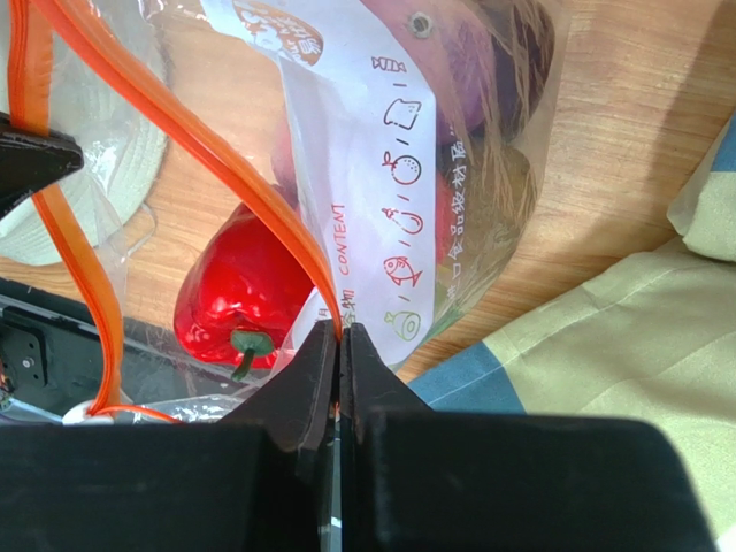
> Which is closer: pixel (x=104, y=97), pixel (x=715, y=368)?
pixel (x=715, y=368)
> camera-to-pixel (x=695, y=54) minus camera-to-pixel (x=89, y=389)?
roughly -22.0 cm
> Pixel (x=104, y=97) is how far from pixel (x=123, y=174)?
roughly 6.1 cm
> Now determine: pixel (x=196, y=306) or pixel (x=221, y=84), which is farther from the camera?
pixel (x=221, y=84)
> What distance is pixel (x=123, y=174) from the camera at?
roughly 37.1 cm
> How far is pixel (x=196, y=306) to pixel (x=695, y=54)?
roughly 29.3 cm
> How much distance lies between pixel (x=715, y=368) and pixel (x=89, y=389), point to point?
roughly 52.6 cm
